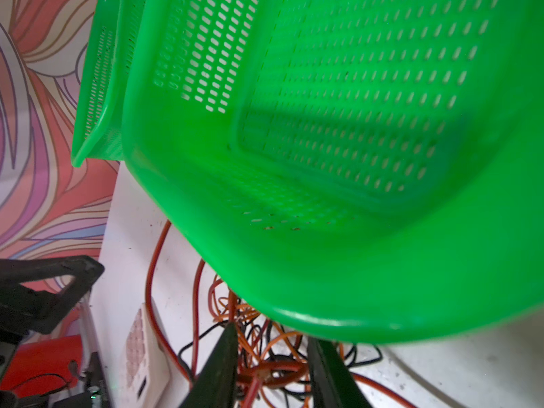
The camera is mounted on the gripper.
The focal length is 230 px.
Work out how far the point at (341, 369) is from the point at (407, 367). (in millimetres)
~80 millimetres.
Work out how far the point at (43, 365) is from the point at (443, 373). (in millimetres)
~720 millimetres.
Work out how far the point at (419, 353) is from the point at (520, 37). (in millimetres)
~148 millimetres.
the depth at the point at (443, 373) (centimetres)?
~11.1 centimetres.
